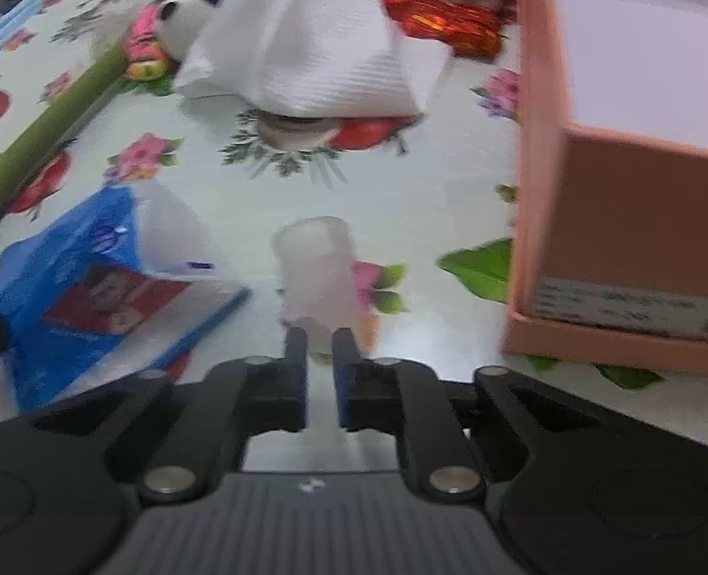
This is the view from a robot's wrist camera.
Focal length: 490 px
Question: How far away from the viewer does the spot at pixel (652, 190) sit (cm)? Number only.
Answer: 10.0

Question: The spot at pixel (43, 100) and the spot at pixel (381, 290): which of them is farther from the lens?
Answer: spot at pixel (43, 100)

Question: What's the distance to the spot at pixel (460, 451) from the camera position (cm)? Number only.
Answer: 7.3

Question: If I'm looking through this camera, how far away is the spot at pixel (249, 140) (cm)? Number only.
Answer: 29.0

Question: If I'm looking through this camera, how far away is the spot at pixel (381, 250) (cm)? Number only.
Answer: 23.4

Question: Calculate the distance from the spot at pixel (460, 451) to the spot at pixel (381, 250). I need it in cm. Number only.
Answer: 16.7

